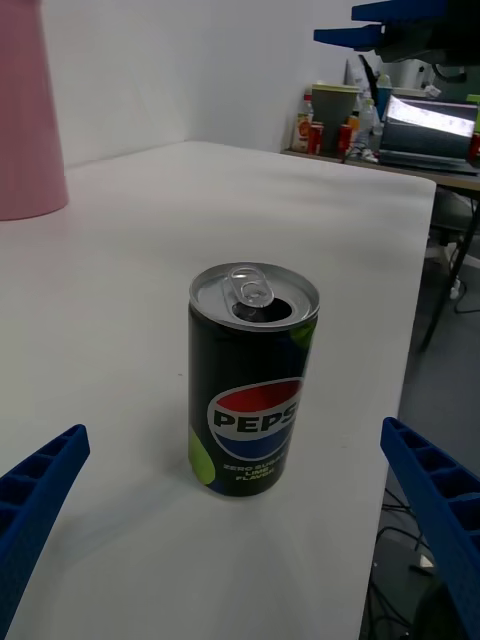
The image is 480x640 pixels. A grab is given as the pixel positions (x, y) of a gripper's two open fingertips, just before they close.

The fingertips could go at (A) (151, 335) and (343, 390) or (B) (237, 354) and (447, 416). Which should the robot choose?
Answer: A

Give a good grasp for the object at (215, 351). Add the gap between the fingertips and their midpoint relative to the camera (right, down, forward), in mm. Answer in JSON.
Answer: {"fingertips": [[166, 339], [334, 356]], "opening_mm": 73, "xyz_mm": [5, 11, 171]}

